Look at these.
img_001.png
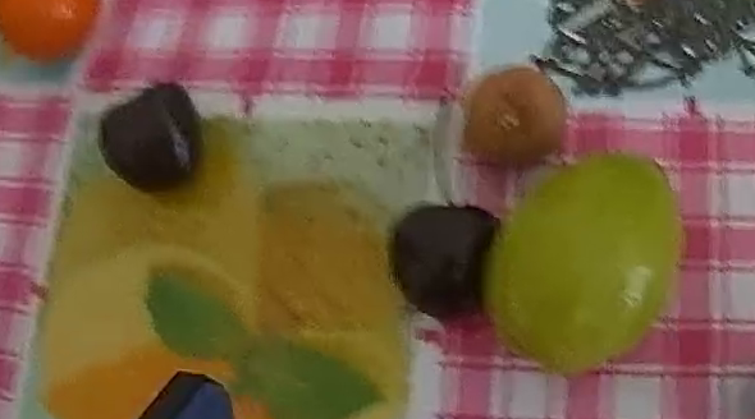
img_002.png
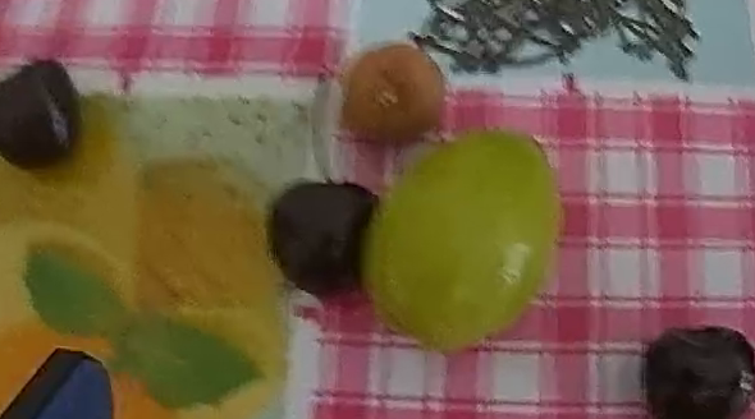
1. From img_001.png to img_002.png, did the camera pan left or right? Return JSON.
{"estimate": "right"}
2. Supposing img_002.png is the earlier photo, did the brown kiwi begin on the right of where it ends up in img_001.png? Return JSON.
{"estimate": "no"}
